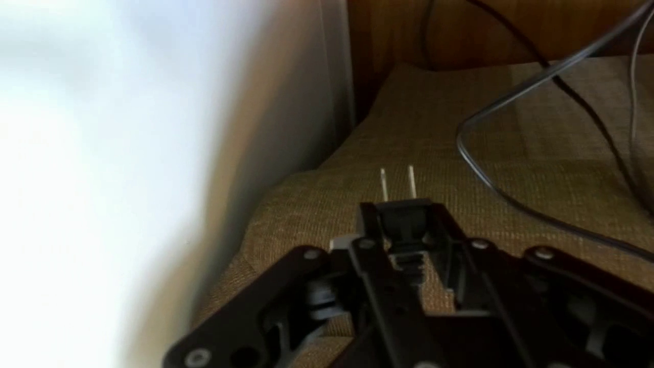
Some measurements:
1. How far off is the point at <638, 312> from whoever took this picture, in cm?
9.3 cm
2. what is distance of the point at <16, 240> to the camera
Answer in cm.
23.8 cm
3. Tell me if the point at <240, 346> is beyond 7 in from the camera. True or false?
false
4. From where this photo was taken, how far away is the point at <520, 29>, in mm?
799 mm
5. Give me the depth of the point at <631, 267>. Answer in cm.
26.9 cm
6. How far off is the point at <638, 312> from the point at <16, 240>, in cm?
31.1 cm
